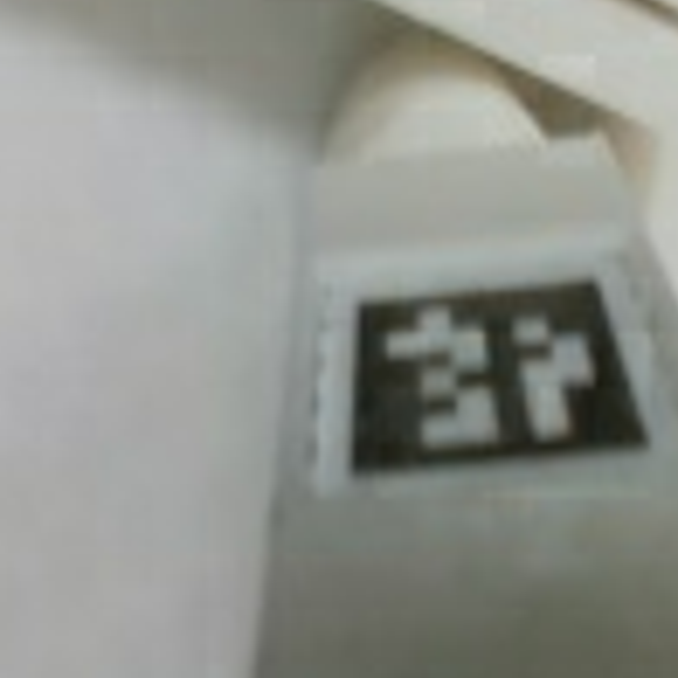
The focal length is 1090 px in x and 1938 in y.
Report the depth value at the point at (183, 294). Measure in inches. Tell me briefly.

6.0 inches.

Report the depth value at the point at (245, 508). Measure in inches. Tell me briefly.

6.2 inches.

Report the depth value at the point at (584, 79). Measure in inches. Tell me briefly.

4.8 inches.

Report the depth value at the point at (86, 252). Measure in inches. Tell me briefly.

5.9 inches.

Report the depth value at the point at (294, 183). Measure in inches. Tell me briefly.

5.9 inches.

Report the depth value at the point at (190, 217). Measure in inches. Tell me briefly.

5.9 inches.

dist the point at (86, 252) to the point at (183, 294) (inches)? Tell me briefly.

Looks like 0.5 inches.

